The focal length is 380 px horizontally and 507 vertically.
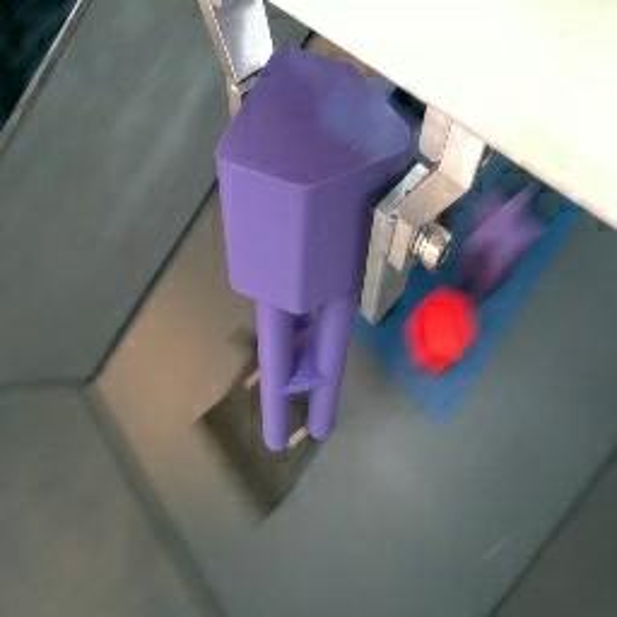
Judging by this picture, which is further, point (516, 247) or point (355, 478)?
point (355, 478)

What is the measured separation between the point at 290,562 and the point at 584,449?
31.9 cm

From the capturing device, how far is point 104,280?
0.51 m

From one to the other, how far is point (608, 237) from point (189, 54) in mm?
496

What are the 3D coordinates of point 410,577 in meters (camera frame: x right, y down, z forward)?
(0.116, 0.213, 0.394)

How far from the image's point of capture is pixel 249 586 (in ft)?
1.46

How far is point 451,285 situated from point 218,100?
1.119 ft

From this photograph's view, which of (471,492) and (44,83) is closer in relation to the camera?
(471,492)

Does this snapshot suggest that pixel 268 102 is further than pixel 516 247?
No

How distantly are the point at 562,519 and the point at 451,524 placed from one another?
0.10 metres

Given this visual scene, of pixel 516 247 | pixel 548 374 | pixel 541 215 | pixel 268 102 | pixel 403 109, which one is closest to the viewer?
pixel 268 102

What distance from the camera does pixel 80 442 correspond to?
50.6cm

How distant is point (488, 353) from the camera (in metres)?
0.35

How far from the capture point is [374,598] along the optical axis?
402 mm

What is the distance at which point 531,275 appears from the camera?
0.35 meters

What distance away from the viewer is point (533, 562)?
1.183 ft

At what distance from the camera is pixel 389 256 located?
113 mm

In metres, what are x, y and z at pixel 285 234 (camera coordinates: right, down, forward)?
(-0.005, -0.017, 0.114)

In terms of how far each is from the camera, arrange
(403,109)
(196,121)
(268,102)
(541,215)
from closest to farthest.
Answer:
1. (268,102)
2. (541,215)
3. (403,109)
4. (196,121)

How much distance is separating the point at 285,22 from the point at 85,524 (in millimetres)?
540

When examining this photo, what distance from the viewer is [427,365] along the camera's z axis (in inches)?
11.72

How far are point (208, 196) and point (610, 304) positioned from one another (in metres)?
0.48

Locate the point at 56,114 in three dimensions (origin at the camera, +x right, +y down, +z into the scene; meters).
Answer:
(-0.295, -0.175, 0.448)
